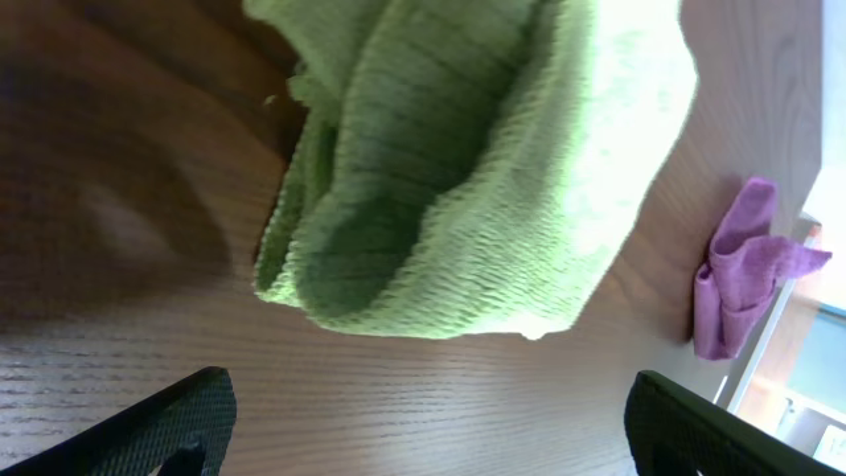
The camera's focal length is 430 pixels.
To center the cloth at (497,106) on the gripper's axis, what sideways and vertical motion is required? Report lengths in centimeters.
1.7 centimetres to the right / 5.7 centimetres up
Please tell me the depth of the cloth at (497,106) as seen from the camera. Report lengths in centimeters.
9.6 centimetres
